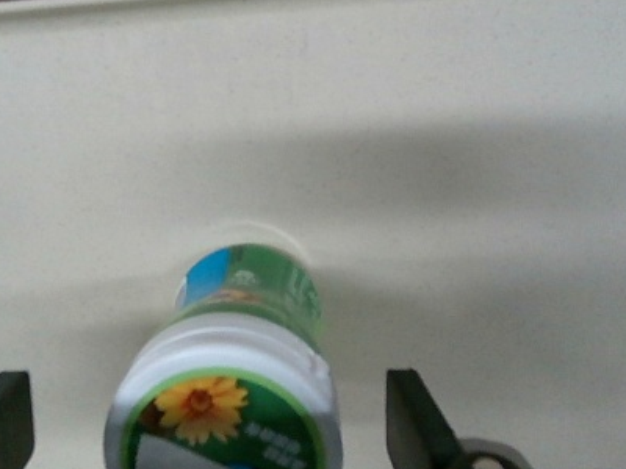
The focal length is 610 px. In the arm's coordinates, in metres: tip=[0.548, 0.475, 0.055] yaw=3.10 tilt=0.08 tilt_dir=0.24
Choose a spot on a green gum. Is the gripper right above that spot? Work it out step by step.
Green gum: at (229, 410)
Spot straight below the gripper: (212, 374)
Gap right in the picture ≈ 0.006 m
Gap up in the picture ≈ 0.002 m
Picture right, in the arm's axes = (cos(yaw), sin(yaw)) = (cos(3.10), sin(3.10)) = (-0.999, 0.042)
Picture up, in the arm's axes = (-sin(yaw), cos(yaw)) = (-0.042, -0.999)
Move = gap right · picture right + gap up · picture up = 0.006 · (-0.999, 0.042) + 0.002 · (-0.042, -0.999) = (-0.006, -0.002) m
Target = tip + move = (0.548, 0.475) + (-0.006, -0.002) = (0.542, 0.473) m
Distance to move = √((-0.006)² + (-0.002)²) = 0.006 m
Lined up (within 0.02 m)? 0.006 < 0.02, so yes
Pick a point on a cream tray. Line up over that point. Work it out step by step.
Cream tray: at (24, 150)
Spot straight below the gripper: (212, 374)
Gap right in the picture ≈ -0.074 m
Gap up in the picture ≈ 0.052 m
Picture right, in the arm's axes = (cos(yaw), sin(yaw)) = (cos(3.10), sin(3.10)) = (-0.999, 0.042)
Picture up, in the arm's axes = (-sin(yaw), cos(yaw)) = (-0.042, -0.999)
Move = gap right · picture right + gap up · picture up = -0.074 · (-0.999, 0.042) + 0.052 · (-0.042, -0.999) = (0.072, -0.055) m
Target = tip + move = (0.548, 0.475) + (0.072, -0.055) = (0.620, 0.420) m
Distance to move = √(0.072² + (-0.055)²) = 0.091 m
Lined up before moving (within 0.02 m)? 0.091 ≥ 0.02, so no
